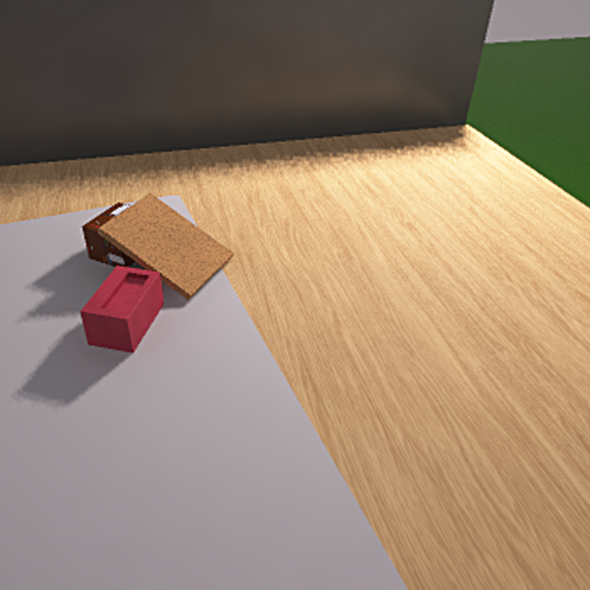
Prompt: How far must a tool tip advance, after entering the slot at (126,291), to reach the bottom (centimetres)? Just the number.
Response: 0.7

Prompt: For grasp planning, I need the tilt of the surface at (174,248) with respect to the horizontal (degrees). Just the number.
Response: 25

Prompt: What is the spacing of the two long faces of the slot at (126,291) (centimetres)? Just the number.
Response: 2.7

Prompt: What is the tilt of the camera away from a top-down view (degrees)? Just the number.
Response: 52

